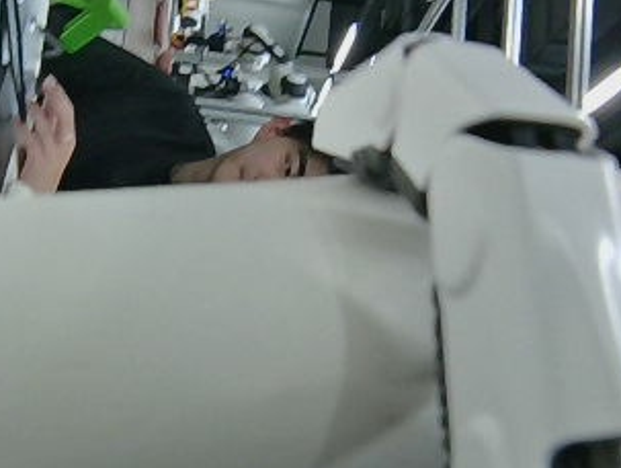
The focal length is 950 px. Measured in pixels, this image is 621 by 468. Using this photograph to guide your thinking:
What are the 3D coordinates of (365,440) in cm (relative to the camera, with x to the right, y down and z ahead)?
(0.6, 2.4, 11.1)

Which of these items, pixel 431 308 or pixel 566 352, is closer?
pixel 566 352

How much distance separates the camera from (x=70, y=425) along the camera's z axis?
0.108 meters

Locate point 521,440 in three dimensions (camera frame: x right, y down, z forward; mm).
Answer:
(19, 19, 87)

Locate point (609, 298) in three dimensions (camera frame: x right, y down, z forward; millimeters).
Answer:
(27, 6, 91)

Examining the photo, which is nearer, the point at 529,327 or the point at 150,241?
the point at 529,327

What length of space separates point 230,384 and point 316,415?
1.1 centimetres

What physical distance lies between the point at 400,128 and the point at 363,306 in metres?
0.023

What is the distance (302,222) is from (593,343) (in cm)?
4.3

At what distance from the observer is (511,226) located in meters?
0.097

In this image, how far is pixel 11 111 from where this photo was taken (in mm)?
726

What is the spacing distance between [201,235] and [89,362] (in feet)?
0.073

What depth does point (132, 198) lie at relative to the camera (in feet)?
0.394

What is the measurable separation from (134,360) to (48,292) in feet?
0.042

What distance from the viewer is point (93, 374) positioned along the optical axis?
0.103 m

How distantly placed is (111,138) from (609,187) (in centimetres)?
147.5

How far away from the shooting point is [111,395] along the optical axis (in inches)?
4.11

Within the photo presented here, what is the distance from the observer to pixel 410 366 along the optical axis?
0.112 m

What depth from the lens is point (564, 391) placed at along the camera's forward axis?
0.281ft

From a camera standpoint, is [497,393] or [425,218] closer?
[497,393]

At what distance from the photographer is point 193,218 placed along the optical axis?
0.387 feet
